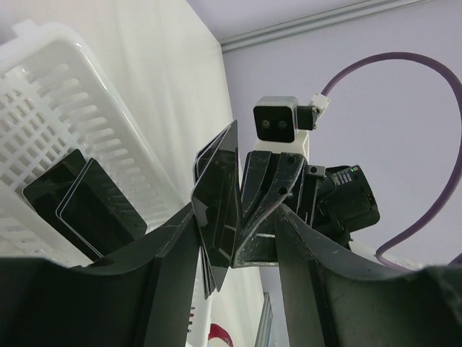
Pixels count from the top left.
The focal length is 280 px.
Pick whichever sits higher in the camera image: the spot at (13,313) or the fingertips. the fingertips
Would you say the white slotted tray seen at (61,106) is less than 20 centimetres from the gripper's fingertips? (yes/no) yes
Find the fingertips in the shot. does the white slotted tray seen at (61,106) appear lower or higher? higher
